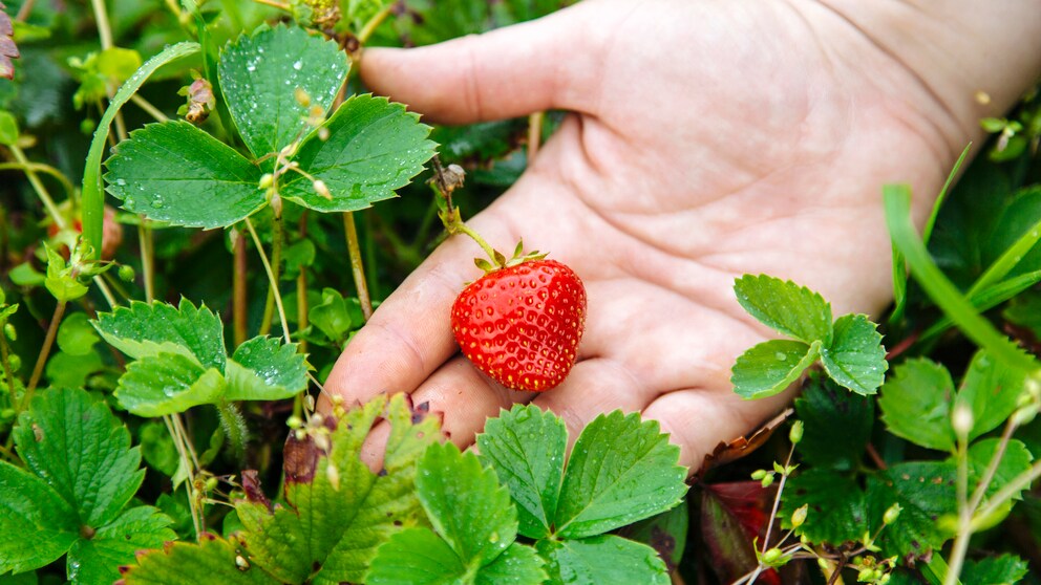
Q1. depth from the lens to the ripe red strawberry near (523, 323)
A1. roughly 0.198 metres

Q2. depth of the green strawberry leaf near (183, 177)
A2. roughly 0.193 metres

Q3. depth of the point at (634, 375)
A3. roughly 0.217 metres

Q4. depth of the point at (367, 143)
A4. roughly 0.197 metres

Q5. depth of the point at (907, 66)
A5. roughly 0.238 metres

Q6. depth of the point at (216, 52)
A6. roughly 0.204 metres

